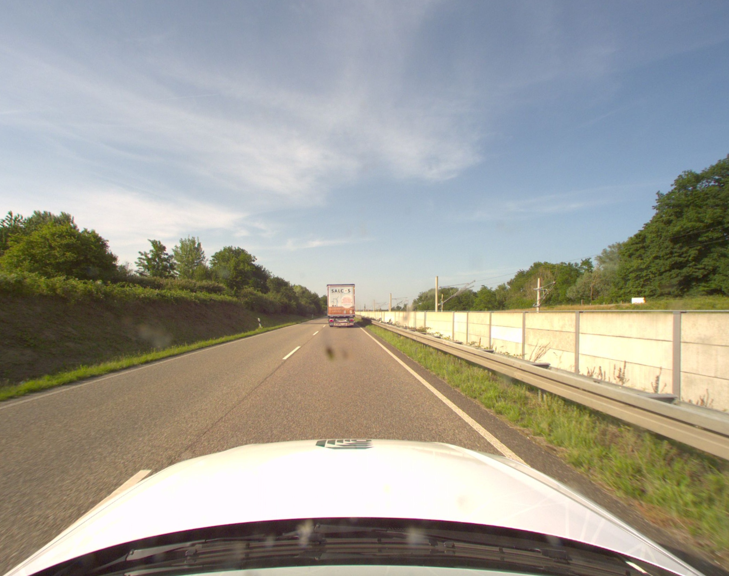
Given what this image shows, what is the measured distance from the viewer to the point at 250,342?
16414 millimetres

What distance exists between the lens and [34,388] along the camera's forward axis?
6.04 metres

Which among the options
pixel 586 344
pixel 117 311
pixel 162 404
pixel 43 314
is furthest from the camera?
pixel 586 344

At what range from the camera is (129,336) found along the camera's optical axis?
1419cm

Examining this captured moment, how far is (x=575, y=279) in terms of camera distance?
82.4 meters

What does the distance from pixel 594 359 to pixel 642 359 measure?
2593mm

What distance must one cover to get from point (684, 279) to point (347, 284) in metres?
54.9

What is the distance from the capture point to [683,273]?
55.2 m

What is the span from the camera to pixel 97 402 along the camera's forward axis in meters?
5.34

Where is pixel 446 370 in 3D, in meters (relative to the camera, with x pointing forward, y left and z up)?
(7.37, -1.71, -1.76)

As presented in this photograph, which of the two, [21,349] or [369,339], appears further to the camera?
[369,339]

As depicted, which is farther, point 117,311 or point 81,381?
point 117,311

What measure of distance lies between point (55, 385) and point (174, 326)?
1345 centimetres

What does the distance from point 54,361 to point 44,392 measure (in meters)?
4.74

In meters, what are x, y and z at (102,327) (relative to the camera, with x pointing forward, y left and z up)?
(13.60, 11.21, -1.66)

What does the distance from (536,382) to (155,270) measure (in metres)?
58.4

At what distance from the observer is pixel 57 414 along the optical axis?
184 inches

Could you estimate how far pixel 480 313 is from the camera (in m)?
29.9

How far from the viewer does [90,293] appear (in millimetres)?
15272

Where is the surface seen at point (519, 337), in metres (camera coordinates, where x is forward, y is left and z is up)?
(23.41, -10.15, -3.34)

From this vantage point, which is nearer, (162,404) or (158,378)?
(162,404)

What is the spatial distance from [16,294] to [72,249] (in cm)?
1948

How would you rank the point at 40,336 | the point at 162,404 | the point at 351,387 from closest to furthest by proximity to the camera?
the point at 162,404, the point at 351,387, the point at 40,336
